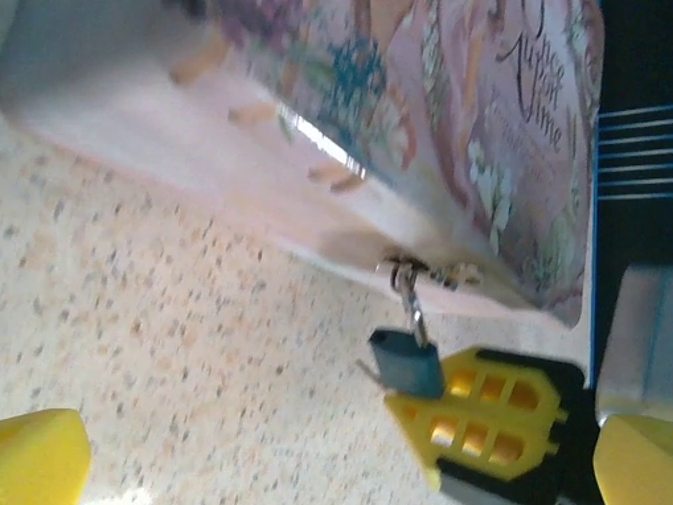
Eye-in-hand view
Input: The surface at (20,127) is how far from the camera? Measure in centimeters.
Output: 13.1 centimeters.
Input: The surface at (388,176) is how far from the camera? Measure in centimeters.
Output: 11.9 centimeters.
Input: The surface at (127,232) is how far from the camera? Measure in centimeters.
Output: 15.7 centimeters.
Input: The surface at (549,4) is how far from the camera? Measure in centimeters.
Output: 20.8 centimeters.
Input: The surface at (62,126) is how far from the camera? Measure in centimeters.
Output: 12.1 centimeters.
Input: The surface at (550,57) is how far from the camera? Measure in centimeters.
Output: 21.1 centimeters.
